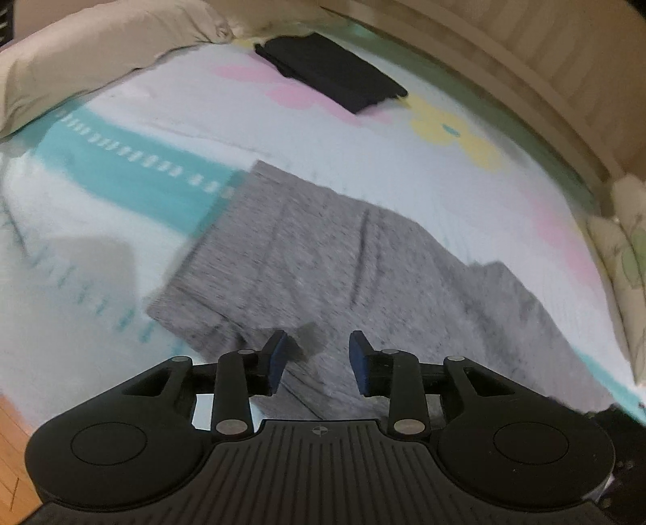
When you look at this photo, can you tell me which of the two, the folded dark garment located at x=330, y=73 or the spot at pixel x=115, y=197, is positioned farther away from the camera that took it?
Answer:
the folded dark garment located at x=330, y=73
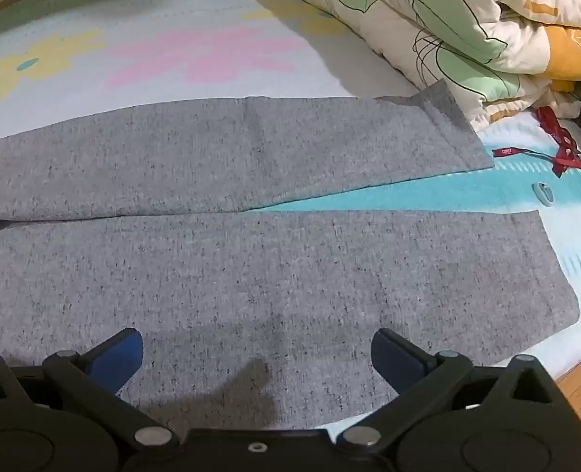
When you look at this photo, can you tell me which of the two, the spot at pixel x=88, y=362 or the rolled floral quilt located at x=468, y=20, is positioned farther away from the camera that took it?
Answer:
the rolled floral quilt located at x=468, y=20
